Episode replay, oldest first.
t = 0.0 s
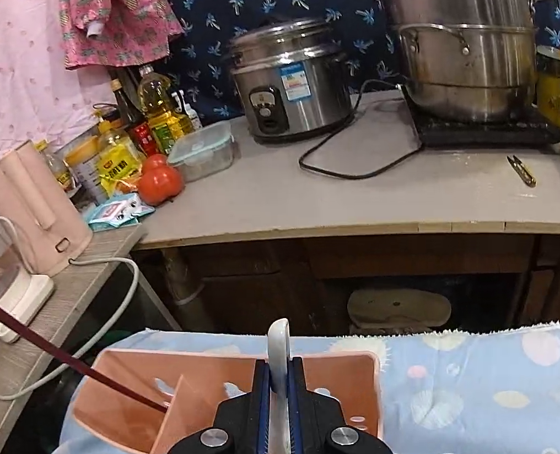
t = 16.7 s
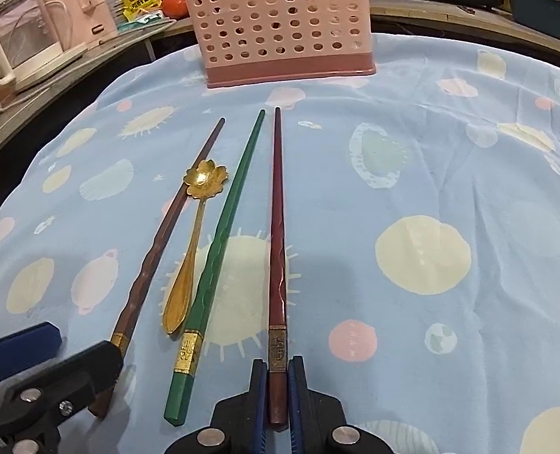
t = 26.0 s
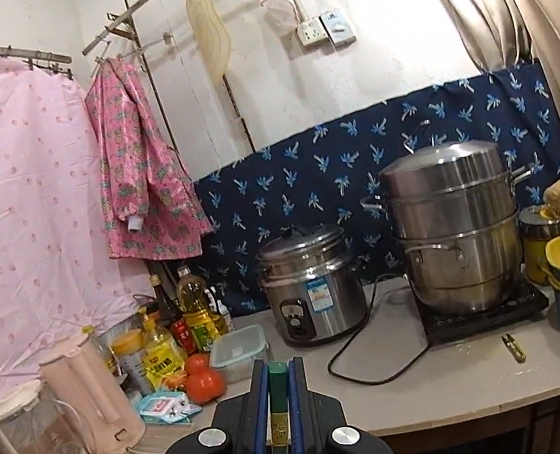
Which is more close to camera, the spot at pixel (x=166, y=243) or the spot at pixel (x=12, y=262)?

Pretty sure it's the spot at pixel (x=12, y=262).

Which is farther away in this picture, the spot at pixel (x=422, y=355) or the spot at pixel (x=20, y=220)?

The spot at pixel (x=20, y=220) is further.

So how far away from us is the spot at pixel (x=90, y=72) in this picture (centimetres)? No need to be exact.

The spot at pixel (x=90, y=72) sits about 118 centimeters away.

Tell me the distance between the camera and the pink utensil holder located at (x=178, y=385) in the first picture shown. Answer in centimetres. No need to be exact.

The depth is 20 centimeters.

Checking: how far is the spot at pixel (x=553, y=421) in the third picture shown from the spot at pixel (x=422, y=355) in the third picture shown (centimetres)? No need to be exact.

Just about 38 centimeters.

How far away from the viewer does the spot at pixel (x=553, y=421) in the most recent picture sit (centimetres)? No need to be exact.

Roughly 48 centimeters from the viewpoint.

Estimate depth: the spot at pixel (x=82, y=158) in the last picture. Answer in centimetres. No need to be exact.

It's 101 centimeters away.

